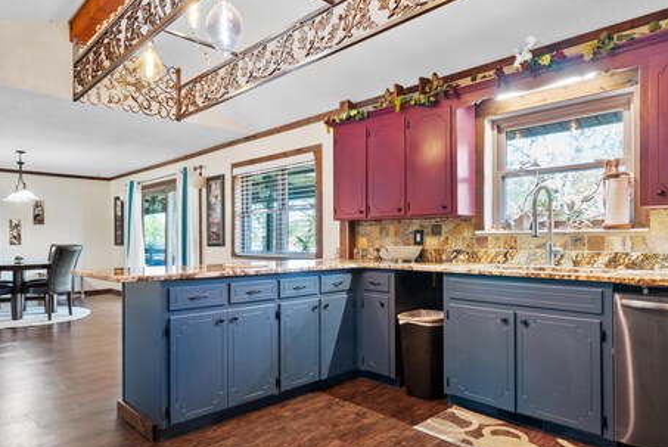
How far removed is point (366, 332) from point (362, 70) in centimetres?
220

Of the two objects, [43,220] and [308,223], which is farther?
[43,220]

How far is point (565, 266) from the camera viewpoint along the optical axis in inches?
125

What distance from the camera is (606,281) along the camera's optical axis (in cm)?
243

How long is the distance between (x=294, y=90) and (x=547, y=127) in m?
2.23

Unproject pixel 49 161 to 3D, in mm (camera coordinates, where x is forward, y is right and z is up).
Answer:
(6778, -4614, 1008)

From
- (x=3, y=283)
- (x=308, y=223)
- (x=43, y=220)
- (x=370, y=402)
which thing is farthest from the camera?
(x=43, y=220)

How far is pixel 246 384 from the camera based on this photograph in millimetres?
2777

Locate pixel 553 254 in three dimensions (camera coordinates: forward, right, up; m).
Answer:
(3.24, 1.48, -0.22)

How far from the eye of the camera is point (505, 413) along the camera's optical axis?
9.38ft

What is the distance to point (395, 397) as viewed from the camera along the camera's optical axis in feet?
10.5

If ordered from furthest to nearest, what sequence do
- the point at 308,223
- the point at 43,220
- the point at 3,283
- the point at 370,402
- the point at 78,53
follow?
the point at 43,220, the point at 3,283, the point at 308,223, the point at 78,53, the point at 370,402

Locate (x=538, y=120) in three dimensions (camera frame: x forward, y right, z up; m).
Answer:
(3.44, 1.45, 0.74)

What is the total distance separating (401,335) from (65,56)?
374cm

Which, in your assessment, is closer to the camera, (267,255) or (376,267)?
(376,267)

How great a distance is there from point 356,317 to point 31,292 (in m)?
4.87

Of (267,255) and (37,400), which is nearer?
(37,400)

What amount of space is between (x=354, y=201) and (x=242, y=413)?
2.04 metres

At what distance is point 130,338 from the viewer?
2662 mm

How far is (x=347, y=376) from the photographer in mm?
3564

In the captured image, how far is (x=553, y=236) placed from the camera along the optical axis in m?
3.25

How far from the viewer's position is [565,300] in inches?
102

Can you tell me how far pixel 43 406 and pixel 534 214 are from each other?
3.55 metres
